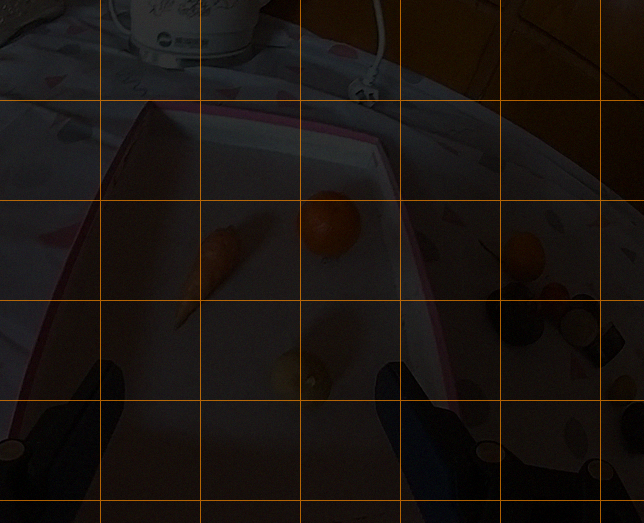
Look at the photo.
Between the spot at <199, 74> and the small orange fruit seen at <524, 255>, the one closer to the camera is the small orange fruit seen at <524, 255>.
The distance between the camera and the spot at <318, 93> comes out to 37.4cm.
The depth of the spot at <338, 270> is 25.7cm.
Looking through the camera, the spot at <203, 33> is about 37.4cm away.
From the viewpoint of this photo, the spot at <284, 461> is 17.1cm away.
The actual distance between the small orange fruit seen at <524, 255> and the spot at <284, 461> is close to 24.4cm.
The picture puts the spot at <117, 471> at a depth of 14.3cm.
